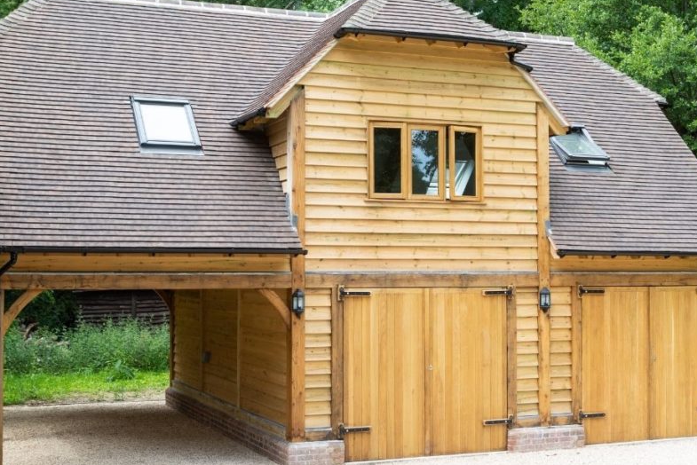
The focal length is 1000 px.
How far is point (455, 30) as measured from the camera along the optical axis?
1278 centimetres

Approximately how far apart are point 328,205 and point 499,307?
2.67 m

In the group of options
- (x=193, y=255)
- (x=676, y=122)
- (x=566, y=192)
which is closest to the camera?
(x=193, y=255)

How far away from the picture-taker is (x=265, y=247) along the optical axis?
11.7 meters

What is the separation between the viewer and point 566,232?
13.4 meters

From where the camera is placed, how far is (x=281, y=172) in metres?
12.9

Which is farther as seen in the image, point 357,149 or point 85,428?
point 85,428

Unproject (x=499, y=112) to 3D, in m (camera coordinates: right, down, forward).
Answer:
(1.99, -1.58, 13.12)

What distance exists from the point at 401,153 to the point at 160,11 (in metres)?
5.48

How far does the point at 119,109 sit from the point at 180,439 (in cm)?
464

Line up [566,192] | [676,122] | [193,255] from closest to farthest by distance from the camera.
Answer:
1. [193,255]
2. [566,192]
3. [676,122]

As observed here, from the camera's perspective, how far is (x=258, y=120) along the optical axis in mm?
12725

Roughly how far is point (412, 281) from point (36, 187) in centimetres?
462

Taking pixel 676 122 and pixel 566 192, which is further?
pixel 676 122

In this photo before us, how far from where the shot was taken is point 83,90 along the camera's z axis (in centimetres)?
1352

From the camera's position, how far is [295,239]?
473 inches

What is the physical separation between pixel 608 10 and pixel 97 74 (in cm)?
1396

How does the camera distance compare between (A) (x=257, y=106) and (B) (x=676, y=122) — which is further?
(B) (x=676, y=122)

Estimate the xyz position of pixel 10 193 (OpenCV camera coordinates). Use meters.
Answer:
(-3.81, -0.44, 11.43)

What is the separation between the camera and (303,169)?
12170 mm

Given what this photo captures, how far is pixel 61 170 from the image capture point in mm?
12025

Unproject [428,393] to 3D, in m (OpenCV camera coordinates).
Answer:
(1.01, 2.03, 12.59)

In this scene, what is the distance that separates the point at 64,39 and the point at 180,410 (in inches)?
254
